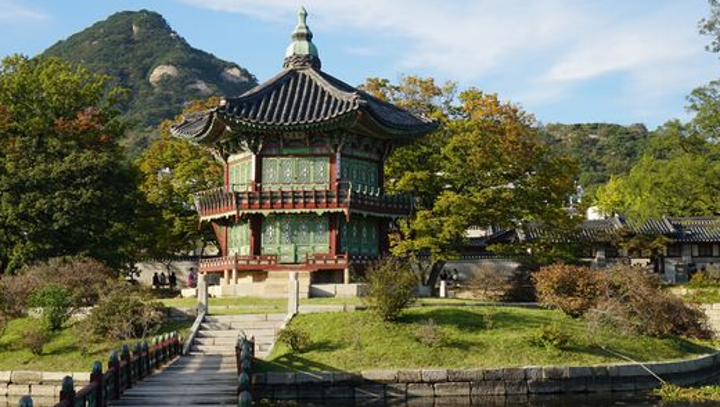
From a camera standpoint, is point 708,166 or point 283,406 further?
point 708,166

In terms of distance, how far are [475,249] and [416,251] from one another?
17085mm

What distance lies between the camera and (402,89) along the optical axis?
179 feet

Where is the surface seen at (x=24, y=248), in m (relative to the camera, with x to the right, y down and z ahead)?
(-16.52, 2.21, 43.42)

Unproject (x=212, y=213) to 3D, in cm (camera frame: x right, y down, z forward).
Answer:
(-740, 52, 4452)

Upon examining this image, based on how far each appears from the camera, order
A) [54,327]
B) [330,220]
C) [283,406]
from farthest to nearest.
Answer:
[330,220], [54,327], [283,406]

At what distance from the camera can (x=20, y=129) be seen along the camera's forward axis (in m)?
50.5

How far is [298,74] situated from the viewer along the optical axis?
46.8m

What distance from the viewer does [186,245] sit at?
5744 cm

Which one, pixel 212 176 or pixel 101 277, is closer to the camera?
pixel 101 277

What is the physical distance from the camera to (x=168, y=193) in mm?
55798

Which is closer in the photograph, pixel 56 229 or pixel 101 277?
pixel 101 277

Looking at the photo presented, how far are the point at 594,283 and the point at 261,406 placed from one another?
1450cm

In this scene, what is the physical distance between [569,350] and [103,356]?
1528cm

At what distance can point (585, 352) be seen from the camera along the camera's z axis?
2887 centimetres

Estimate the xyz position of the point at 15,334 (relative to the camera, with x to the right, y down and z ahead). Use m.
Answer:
(-12.61, 4.80, 32.34)

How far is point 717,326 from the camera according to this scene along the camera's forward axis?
51301mm

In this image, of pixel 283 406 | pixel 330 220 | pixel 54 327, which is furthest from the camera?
pixel 330 220

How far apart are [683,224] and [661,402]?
2038 inches

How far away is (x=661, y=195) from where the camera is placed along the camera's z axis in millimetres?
44626

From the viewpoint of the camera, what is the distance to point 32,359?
29.6 metres

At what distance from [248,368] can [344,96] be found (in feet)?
80.5

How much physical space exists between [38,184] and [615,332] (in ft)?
94.9
